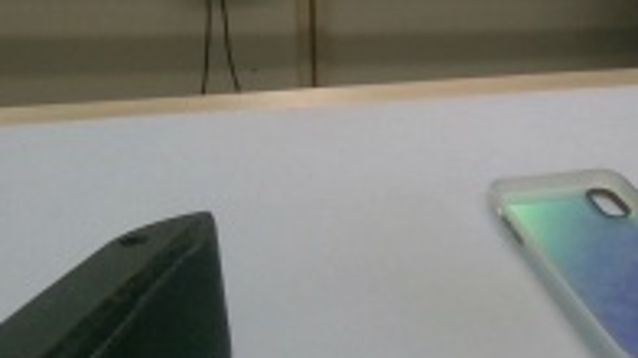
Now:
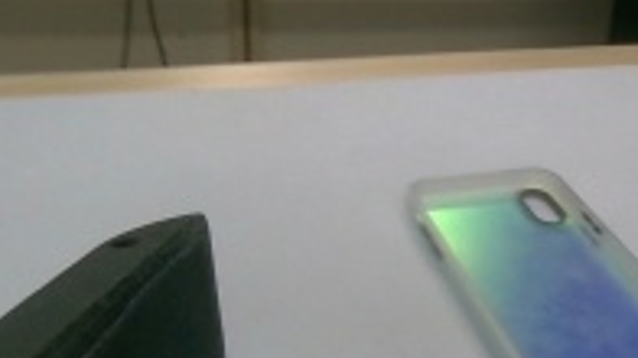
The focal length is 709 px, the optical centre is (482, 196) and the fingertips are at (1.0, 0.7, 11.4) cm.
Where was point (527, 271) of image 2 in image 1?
[597, 255]
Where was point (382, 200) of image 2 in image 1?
[465, 197]
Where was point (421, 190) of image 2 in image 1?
[500, 188]
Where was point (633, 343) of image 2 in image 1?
out of view
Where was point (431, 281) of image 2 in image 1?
[512, 262]
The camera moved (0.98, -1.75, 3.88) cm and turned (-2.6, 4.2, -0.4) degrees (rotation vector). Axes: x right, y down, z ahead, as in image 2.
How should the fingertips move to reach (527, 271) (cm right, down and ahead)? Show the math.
In image 1: (597, 255)
Lens distortion: small
With the camera's turn undone = (597, 255) rotated by (2.6, -4.2, 0.4) degrees = (544, 223)
Disparity in y = 223 − 271 = -48 px
Pixels from centre = 223 − 196 = 27 px
Depth = (focal length × move down − pixels from centre × move ahead) / disparity = (709 × (-1.75) − 27 × 3.88) / (-48) = (-1240.75 − 104.76) / (-48) = -1345.51 / (-48) = 28.0 cm
Right of the camera = (x − centre x) × depth / focal length = (527 − 482) × 28.0 / 709 = 1.8 cm
Down from the camera = (y − centre y) × depth / focal length = (271 − 196) × 28.0 / 709 = 3.0 cm
Offset = (right, down, depth) − fingertips = (1.8, 3.0, 28.0) − (1.0, 0.7, 11.4) = (0.8, 2.3, 16.6) cm
Between the fingers? no
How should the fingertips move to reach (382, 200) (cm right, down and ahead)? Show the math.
In image 1: (465, 197)
Lens distortion: small
With the camera's turn undone = (465, 197) rotated by (2.6, -4.2, 0.4) degrees = (413, 164)
Disparity in y = 164 − 200 = -36 px
Pixels from centre = 164 − 196 = -32 px
Depth = (focal length × move down − pixels from centre × move ahead) / disparity = (709 × (-1.75) − (-32) × 3.88) / (-36) = (-1240.75 − (-124.16)) / (-36) = -1116.59 / (-36) = 31.0 cm
Right of the camera = (x − centre x) × depth / focal length = (382 − 482) × 31.0 / 709 = -4.4 cm
Down from the camera = (y − centre y) × depth / focal length = (200 − 196) × 31.0 / 709 = 0.2 cm
Offset = (right, down, depth) − fingertips = (-4.4, 0.2, 31.0) − (1.0, 0.7, 11.4) = (-5.4, -0.5, 19.6) cm
Between the fingers? no
